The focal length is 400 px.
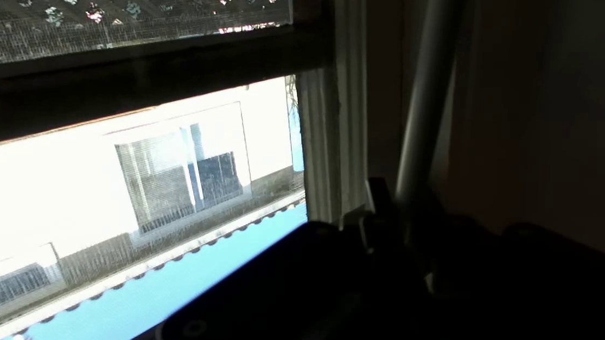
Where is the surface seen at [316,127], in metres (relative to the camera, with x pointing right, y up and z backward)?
(0.012, 0.035, -0.319)

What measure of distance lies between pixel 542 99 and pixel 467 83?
8.0 cm

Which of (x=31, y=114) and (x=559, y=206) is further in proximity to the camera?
(x=559, y=206)

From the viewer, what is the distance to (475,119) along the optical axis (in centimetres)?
28.2

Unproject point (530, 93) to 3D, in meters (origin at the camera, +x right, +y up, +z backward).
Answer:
(0.181, 0.061, -0.306)

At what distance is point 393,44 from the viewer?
0.904 feet

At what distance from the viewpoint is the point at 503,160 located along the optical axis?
321 millimetres

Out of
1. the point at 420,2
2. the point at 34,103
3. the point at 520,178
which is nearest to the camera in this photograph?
the point at 34,103

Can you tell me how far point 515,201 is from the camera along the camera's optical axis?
0.339m

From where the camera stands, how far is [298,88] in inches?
12.48

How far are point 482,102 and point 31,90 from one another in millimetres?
268

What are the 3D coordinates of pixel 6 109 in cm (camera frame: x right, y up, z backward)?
(-12.4, 2.6, -17.4)

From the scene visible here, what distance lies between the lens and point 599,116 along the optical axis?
0.275 metres

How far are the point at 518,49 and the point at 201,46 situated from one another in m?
0.225

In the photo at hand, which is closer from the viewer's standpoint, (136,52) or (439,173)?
(136,52)

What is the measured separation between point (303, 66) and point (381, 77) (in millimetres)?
55

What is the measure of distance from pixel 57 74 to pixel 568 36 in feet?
1.040

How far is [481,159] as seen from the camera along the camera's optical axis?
302mm

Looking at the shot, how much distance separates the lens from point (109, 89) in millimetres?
198

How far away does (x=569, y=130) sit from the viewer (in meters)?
0.292

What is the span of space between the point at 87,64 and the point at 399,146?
21.7 centimetres

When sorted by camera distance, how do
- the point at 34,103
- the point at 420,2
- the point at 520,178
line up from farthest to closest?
the point at 520,178, the point at 420,2, the point at 34,103
